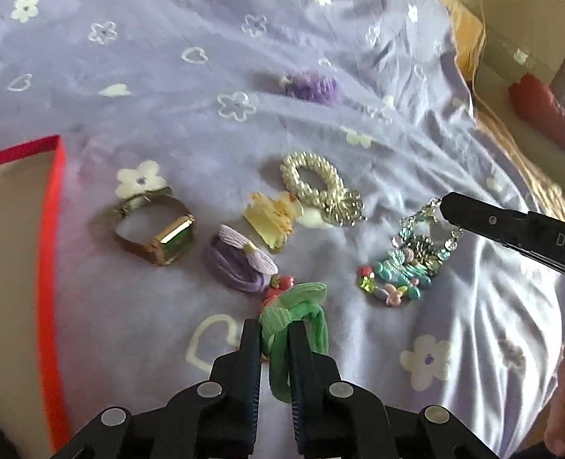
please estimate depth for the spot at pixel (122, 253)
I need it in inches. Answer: Maybe 7.5 in.
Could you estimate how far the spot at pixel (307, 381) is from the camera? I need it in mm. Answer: The depth is 81 mm.
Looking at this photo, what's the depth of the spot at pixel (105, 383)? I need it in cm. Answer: Somewhere near 13.3 cm.
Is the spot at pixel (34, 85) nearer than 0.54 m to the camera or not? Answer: yep
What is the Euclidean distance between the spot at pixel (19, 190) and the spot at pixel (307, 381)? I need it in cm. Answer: Somewhere around 26.9 cm.
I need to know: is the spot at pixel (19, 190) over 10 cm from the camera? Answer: yep
